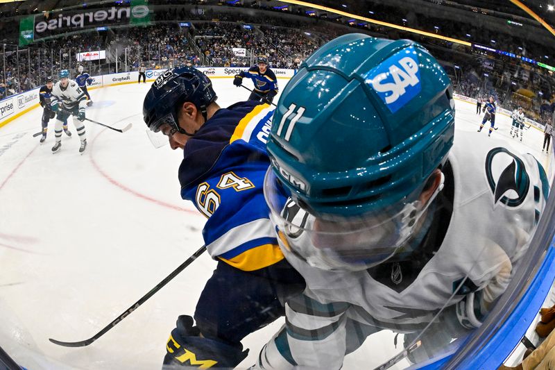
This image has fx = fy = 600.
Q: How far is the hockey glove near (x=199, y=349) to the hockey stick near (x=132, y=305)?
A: 48.6 centimetres
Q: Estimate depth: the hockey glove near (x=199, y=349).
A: 176.9 centimetres
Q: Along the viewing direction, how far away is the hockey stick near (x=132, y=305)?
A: 215.4 centimetres
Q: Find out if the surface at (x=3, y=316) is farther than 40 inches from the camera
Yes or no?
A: yes
